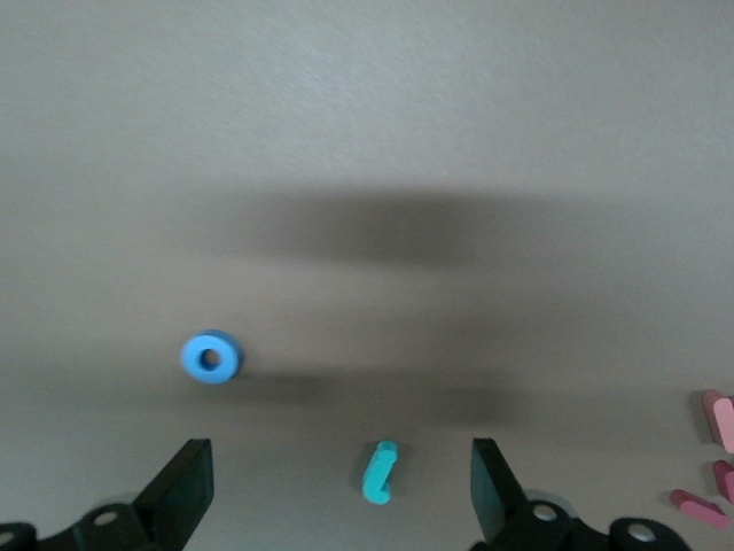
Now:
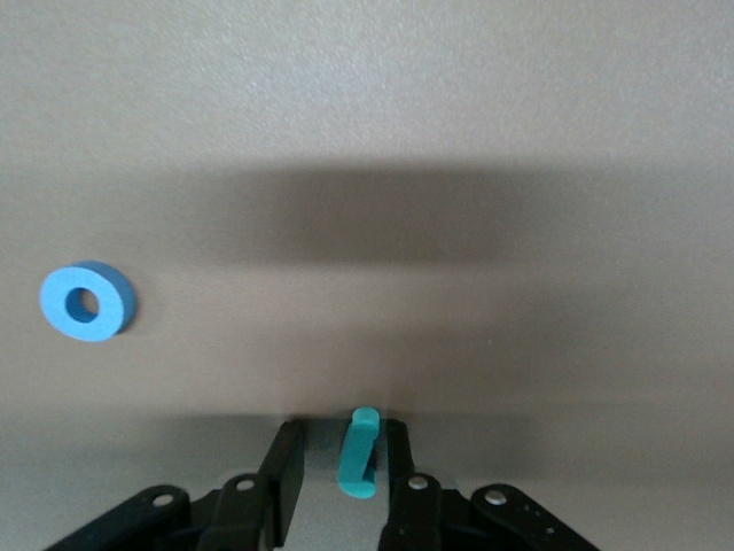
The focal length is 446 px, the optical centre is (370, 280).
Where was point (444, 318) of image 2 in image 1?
[447, 385]
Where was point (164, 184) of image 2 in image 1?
[272, 285]
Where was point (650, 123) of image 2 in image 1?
[589, 275]
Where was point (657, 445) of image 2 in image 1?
[587, 482]
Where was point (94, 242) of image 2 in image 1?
[218, 317]
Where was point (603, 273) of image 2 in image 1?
[555, 365]
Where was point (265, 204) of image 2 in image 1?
[336, 303]
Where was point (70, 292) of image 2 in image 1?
[201, 352]
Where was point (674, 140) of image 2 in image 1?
[604, 286]
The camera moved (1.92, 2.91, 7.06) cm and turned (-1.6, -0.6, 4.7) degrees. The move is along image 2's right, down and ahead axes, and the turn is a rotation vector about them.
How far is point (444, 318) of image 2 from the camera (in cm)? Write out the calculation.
Same point in image 1: (447, 385)
Lens distortion: small
Corrected for the turn = (447, 385) rotated by (1.6, 0.6, -4.7) degrees = (459, 365)
Disparity in y = 365 - 318 = 47 px
Pixels from centre = 365 - 280 = 85 px
Depth = (focal length * move down - pixels from centre * move ahead) / disparity = (446 * 2.91 - 85 * 7.06) / 47 = (1297.86 - 600.1) / 47 = 697.76 / 47 = 14.8 cm
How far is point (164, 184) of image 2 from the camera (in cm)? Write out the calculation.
Same point in image 1: (272, 285)
Lens distortion: small
Corrected for the turn = (272, 285) rotated by (1.6, 0.6, -4.7) degrees = (277, 280)
Disparity in x = 277 - 164 = 113 px
Pixels from centre = 277 - 370 = -93 px
Depth = (focal length * move right - pixels from centre * move ahead) / disparity = (446 * 1.92 - (-93) * 7.06) / 113 = (856.32 - (-656.58)) / 113 = 1512.9 / 113 = 13.4 cm
